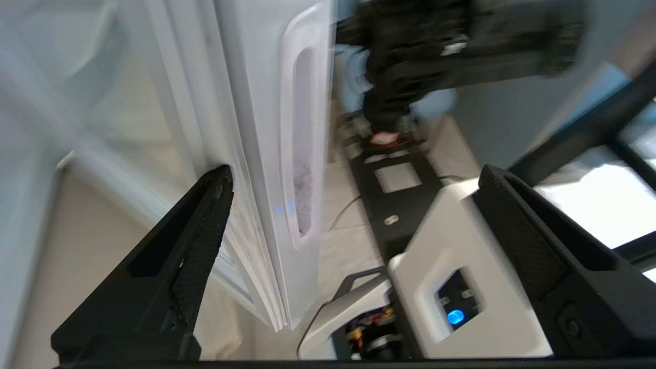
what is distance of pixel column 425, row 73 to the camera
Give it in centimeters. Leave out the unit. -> 47.6
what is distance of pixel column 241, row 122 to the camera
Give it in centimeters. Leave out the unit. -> 11.2
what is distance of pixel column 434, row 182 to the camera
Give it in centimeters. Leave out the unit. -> 59.5
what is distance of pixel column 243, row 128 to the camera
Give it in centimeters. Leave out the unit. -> 11.3
